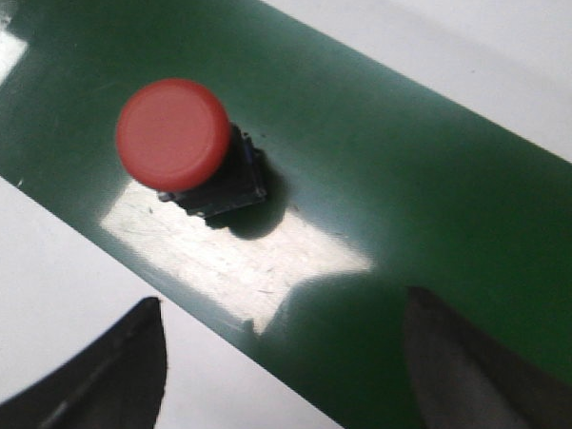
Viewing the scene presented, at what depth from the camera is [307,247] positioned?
0.21 metres

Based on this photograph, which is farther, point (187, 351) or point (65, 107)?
point (187, 351)

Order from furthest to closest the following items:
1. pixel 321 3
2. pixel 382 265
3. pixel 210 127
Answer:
pixel 321 3 → pixel 382 265 → pixel 210 127

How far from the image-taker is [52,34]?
0.814 feet

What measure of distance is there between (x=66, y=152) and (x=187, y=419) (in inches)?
6.45

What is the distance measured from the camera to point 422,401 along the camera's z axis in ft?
0.34

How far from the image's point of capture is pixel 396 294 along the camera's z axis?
20.4cm

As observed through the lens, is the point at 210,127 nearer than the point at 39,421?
No

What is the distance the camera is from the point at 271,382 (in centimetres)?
27.4

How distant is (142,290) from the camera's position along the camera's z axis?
291mm

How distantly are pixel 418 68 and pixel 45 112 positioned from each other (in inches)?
8.39

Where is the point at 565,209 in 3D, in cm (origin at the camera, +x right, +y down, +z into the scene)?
(11.7, -0.2, 20.0)

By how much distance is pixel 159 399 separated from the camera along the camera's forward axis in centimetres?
10.8

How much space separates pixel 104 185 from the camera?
22.8cm

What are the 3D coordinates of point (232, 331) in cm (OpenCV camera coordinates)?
(-2.4, 5.2, 21.0)

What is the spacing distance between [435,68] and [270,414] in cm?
22.6

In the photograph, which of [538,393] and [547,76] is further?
[547,76]

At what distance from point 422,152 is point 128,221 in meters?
0.14

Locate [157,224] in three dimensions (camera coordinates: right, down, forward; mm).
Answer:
(-61, 4, 222)

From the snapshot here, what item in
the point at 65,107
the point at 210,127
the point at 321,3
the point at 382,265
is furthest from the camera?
the point at 321,3

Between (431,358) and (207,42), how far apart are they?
191mm

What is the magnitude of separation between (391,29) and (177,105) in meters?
0.22

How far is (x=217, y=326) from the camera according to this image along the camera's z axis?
211 mm
